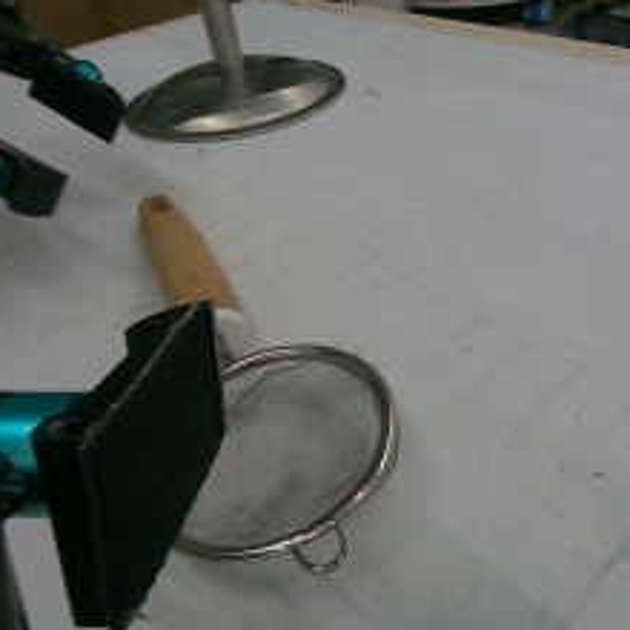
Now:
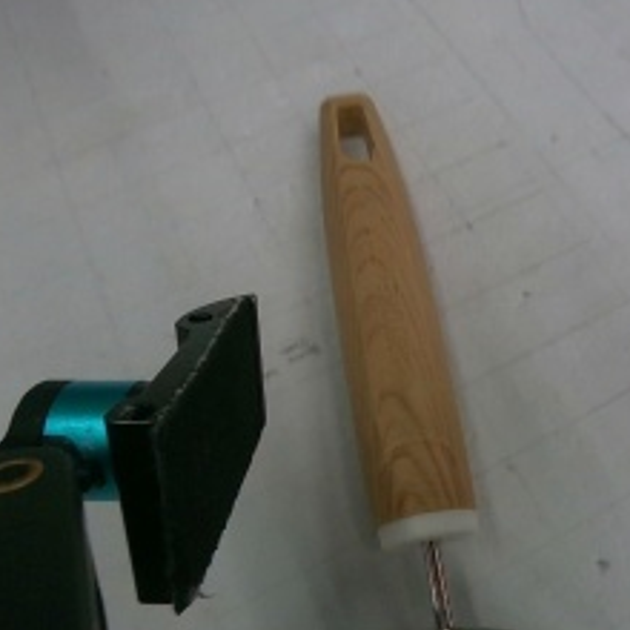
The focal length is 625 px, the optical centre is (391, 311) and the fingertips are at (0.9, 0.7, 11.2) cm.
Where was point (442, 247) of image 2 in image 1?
[222, 249]
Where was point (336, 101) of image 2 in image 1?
[147, 198]
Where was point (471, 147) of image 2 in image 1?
[236, 209]
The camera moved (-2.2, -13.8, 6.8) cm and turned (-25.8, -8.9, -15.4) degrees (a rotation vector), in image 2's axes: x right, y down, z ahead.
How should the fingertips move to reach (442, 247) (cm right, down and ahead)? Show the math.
In image 1: (222, 249)
Lens distortion: small
Without the rotation = (222, 249) rotated by (25.8, 8.9, 15.4) degrees = (370, -101)
Disparity in y = -101 − 247 = -348 px
Pixels from centre = -101 − 311 = -412 px
Depth = (focal length × move down − pixels from centre × move ahead) / disparity = (625 × (-13.8) − (-412) × 6.8) / (-348) = (-8625 − (-2801.6)) / (-348) = -5823.4 / (-348) = 16.7 cm
Right of the camera = (x − centre x) × depth / focal length = (442 − 391) × 16.7 / 625 = 1.4 cm
Down from the camera = (y − centre y) × depth / focal length = (247 − 311) × 16.7 / 625 = -1.7 cm
From the fingertips = (right, down, depth) − fingertips = (1.4, -1.7, 16.7) − (0.9, 0.7, 11.2) = (0.5, -2.4, 5.5) cm
Between the fingers? no
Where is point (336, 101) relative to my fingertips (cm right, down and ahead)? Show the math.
In image 1: (147, 198)
Lens distortion: small
Without the rotation = (147, 198) rotated by (25.8, 8.9, 15.4) degrees = (298, -191)
Disparity in y = -191 − 101 = -292 px
Pixels from centre = -191 − 311 = -502 px
Depth = (focal length × move down − pixels from centre × move ahead) / disparity = (625 × (-13.8) − (-502) × 6.8) / (-292) = (-8625 − (-3413.6)) / (-292) = -5211.4 / (-292) = 17.8 cm
Right of the camera = (x − centre x) × depth / focal length = (336 − 391) × 17.8 / 625 = -1.6 cm
Down from the camera = (y − centre y) × depth / focal length = (101 − 311) × 17.8 / 625 = -6.0 cm
From the fingertips = (right, down, depth) − fingertips = (-1.6, -6.0, 17.8) − (0.9, 0.7, 11.2) = (-2.5, -6.7, 6.6) cm
Between the fingers? no
